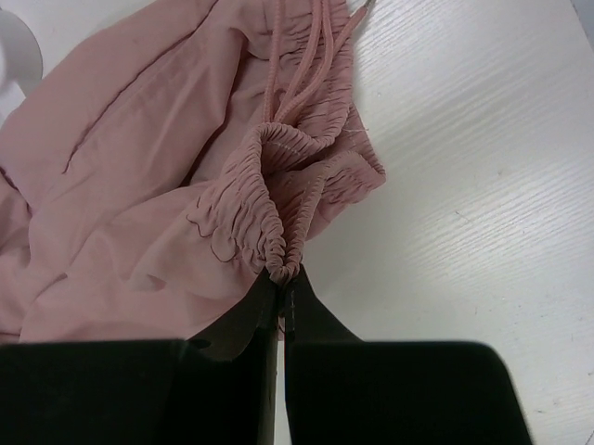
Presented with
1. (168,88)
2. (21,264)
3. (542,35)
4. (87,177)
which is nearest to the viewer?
(542,35)

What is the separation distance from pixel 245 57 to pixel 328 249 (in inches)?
5.49

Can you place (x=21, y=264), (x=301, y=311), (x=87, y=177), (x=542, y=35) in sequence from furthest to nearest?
(x=21, y=264)
(x=87, y=177)
(x=542, y=35)
(x=301, y=311)

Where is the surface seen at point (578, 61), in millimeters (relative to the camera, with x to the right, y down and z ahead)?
(151, -88, 195)

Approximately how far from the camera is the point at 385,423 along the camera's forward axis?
1.14 inches

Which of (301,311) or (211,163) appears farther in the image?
(211,163)

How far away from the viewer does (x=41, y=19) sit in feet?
0.840

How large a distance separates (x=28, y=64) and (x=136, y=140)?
10.7 cm

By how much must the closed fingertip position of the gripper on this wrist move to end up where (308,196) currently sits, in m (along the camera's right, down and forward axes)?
(0.010, -0.033, 0.026)

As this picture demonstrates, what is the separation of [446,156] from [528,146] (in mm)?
46

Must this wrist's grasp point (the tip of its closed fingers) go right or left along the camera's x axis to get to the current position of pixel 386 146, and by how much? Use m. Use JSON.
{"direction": "right", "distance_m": 0.061}

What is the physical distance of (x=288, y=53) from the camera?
0.221m

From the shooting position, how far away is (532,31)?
7.70 inches

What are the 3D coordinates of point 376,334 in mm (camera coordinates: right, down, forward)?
(59, 83, 279)

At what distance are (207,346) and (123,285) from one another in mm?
220

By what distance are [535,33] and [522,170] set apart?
74 mm

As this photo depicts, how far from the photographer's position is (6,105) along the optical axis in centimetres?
26.3

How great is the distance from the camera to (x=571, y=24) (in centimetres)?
19.1

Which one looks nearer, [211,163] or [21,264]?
[211,163]

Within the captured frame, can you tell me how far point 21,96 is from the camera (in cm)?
26.0

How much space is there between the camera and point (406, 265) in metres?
0.255

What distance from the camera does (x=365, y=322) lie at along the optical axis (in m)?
0.277

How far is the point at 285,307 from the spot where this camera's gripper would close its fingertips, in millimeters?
48

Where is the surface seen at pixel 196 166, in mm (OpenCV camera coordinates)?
(-71, -41, 254)

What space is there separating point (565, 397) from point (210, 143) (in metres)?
0.309

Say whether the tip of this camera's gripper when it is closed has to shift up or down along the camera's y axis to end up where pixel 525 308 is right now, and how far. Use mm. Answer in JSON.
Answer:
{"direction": "down", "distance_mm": 37}

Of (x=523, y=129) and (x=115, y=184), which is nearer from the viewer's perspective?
(x=523, y=129)
